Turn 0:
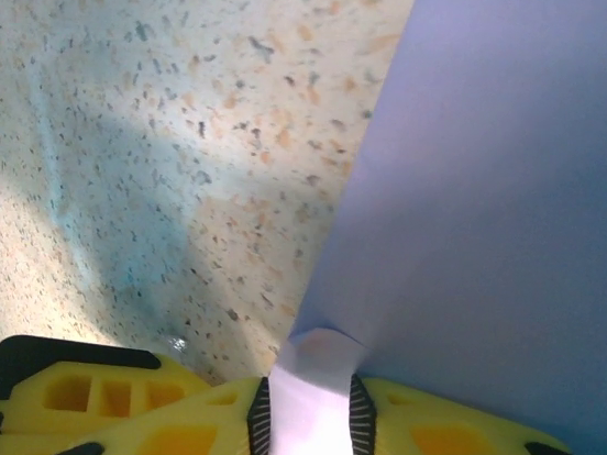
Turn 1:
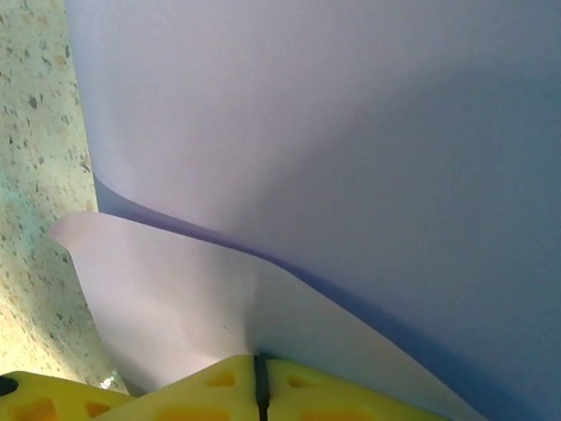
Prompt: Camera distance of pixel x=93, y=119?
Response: The camera sees pixel x=93, y=119 at a depth of 102 millimetres.

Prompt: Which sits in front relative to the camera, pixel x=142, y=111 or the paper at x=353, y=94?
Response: The nearer to the camera, of pixel x=142, y=111 and the paper at x=353, y=94, is the paper at x=353, y=94.

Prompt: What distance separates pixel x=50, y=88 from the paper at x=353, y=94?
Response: distance from pixel x=50, y=88 to the paper at x=353, y=94 is roughly 81 millimetres

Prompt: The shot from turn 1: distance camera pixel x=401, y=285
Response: Pixel x=401, y=285 lies at roughly 67 millimetres from the camera.

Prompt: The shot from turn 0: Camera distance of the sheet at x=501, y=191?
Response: The estimated depth of the sheet at x=501, y=191 from the camera is 63 millimetres.

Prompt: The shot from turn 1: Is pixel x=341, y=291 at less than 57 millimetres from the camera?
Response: No

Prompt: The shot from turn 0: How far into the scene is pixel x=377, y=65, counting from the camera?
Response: Pixel x=377, y=65 has a depth from the camera of 70 millimetres.

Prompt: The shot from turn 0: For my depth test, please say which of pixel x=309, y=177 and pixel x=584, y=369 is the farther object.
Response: Between pixel x=309, y=177 and pixel x=584, y=369, the greater distance from the camera belongs to pixel x=309, y=177.

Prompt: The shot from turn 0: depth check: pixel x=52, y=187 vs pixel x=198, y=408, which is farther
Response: Of pixel x=52, y=187 and pixel x=198, y=408, the one farther from the camera is pixel x=52, y=187.

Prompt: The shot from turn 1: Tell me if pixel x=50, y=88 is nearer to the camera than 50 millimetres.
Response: No

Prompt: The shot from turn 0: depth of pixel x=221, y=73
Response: The depth of pixel x=221, y=73 is 92 millimetres.

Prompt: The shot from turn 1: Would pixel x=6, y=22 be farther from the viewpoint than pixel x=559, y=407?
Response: Yes

